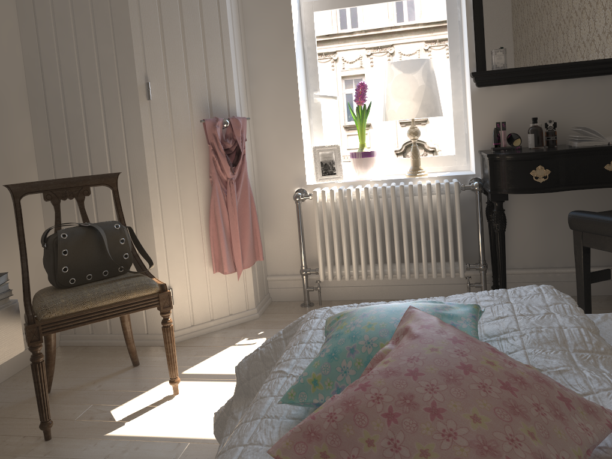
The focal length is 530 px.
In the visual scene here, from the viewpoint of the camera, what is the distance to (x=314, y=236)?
315 cm

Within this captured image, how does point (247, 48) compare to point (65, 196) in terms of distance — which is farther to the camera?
point (247, 48)

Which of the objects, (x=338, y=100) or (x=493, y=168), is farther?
(x=338, y=100)

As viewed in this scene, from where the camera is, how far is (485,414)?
0.69 metres

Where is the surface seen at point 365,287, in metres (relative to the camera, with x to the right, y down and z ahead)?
(0.35, 0.33, 3.13)

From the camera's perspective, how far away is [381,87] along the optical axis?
10.3ft

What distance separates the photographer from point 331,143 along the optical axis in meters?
3.27

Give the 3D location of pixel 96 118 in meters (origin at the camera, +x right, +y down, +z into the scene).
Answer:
(-1.04, -0.55, 2.57)

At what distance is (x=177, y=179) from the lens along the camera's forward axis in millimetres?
2672

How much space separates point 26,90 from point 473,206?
2425 mm

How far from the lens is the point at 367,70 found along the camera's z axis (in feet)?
10.3

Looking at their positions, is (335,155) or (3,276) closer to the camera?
(3,276)

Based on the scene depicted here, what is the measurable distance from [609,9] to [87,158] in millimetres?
2747

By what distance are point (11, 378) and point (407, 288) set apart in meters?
2.04

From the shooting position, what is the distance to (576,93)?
8.90 ft

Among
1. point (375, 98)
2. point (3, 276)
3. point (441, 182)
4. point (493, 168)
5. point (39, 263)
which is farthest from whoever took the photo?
point (375, 98)

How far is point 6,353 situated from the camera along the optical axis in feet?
6.76

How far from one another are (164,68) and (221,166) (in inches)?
22.3

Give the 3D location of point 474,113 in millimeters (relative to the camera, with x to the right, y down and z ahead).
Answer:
(918, -628, 2830)

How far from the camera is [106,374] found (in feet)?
8.05

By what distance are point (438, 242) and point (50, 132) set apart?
212 centimetres

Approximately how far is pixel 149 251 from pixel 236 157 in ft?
2.14

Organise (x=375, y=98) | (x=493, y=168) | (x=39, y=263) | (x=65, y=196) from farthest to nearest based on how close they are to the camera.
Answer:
(x=375, y=98) > (x=39, y=263) > (x=493, y=168) > (x=65, y=196)
